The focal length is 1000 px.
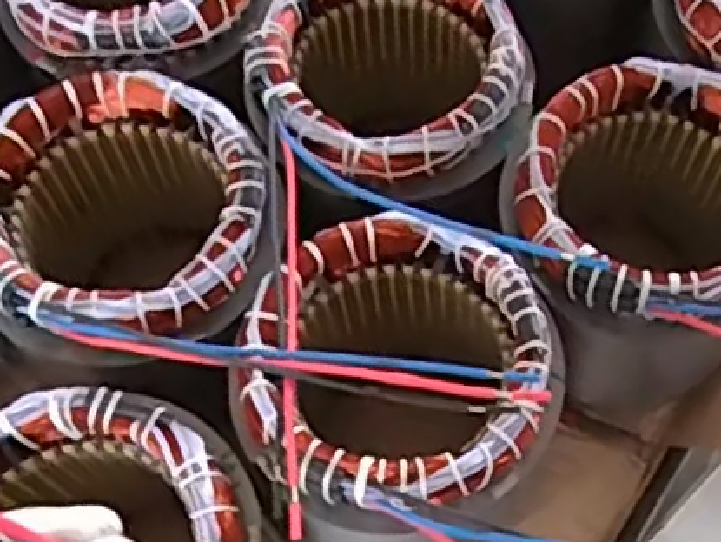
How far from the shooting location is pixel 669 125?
0.525 metres

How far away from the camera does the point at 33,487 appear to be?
0.473m

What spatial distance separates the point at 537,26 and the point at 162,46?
21.7 cm

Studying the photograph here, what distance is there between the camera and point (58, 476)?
47.5cm

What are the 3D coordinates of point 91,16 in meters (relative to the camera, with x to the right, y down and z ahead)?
(-0.137, -0.132, 0.543)

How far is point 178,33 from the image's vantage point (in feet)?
1.795

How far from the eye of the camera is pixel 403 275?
0.498 m

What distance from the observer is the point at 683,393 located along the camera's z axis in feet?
1.865

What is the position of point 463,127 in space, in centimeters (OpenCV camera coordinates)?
(5.2, -7.2, 49.8)

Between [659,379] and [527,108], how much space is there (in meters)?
0.175

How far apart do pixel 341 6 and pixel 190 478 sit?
29.0cm

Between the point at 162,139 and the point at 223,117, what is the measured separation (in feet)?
0.169

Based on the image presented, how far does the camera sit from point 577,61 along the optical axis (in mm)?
595

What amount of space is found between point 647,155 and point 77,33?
31.2 centimetres

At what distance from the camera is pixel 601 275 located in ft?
1.476

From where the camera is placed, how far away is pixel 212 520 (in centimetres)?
41.9

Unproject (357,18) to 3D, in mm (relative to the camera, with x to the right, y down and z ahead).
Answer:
(0, -146, 586)

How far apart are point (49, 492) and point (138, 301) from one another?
98 mm
